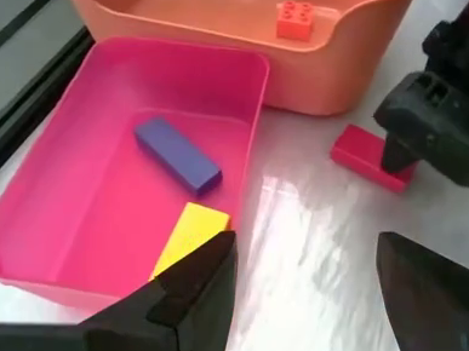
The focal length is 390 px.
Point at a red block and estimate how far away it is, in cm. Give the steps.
Pixel: (296, 12)
Edges: (293, 38), (297, 2)
Apparent size = √((297 − 293)² + (38 − 2)²) = 36 px
Actual size ≈ 3.6 cm
Distance = focal length × actual size ÷ apparent size = 390 × 3.6 ÷ 36 = 39.0 cm
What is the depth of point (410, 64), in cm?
37.4
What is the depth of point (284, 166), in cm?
30.3
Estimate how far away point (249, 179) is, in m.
0.294
